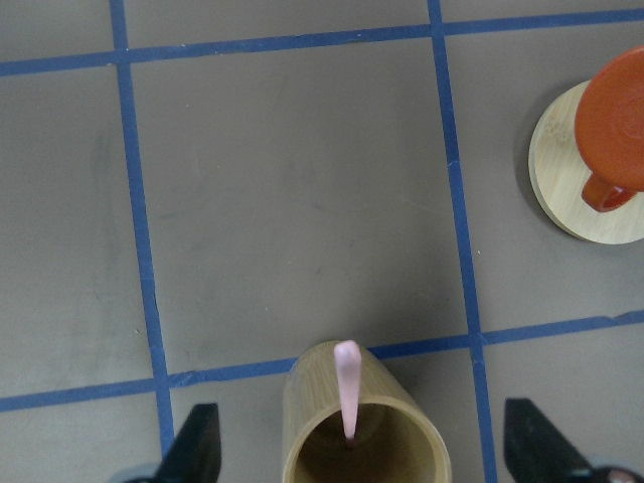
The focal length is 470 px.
(1) Which object has the greater depth, the pink chopstick at (x=347, y=386) or the point at (x=141, y=166)?
Solution: The point at (x=141, y=166)
(2) please estimate depth for the point at (x=251, y=344)
In cm, please.
Solution: 34.6 centimeters
(3) How distant is the pink chopstick at (x=347, y=386) from the point at (x=251, y=344) (cm)?
Solution: 19.0 centimeters
(4) How long would a straight line from the point at (x=518, y=36) to the point at (x=40, y=54) be (cm)?
Solution: 35.7 centimeters
(5) Is the point at (x=40, y=54) less than 67 centimeters away from where the picture was taken?
Solution: Yes
